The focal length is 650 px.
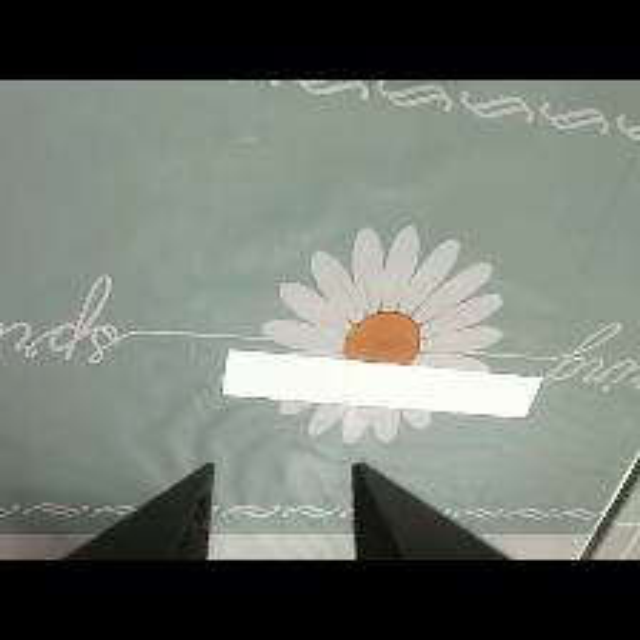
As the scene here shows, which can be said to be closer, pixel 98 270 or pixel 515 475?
pixel 98 270

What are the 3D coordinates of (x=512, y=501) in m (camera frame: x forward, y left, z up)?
(0.407, -0.146, -0.090)

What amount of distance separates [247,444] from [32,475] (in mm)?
111

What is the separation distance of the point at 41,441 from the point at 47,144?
0.482 ft

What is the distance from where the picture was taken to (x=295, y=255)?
0.292 metres

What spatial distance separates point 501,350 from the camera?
0.339 m

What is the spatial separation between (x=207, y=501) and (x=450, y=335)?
0.192m

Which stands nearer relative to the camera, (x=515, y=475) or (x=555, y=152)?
(x=555, y=152)

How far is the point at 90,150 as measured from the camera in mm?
254

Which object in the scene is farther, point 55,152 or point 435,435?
point 435,435

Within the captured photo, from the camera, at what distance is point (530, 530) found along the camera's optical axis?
1.407 feet

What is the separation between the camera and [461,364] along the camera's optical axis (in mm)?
339

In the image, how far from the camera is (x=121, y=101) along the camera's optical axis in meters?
0.246

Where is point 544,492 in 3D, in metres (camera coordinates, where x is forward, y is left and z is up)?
(0.405, -0.165, -0.084)

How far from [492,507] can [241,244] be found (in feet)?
0.797

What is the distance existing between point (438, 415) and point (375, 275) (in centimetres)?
9.8

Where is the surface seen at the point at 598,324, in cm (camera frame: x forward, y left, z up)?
(34.0, -16.6, 1.7)

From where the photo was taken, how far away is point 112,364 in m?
0.306

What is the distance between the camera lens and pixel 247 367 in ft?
1.054

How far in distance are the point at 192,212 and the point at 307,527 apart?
0.213 m

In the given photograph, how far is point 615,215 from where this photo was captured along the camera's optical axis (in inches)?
12.06
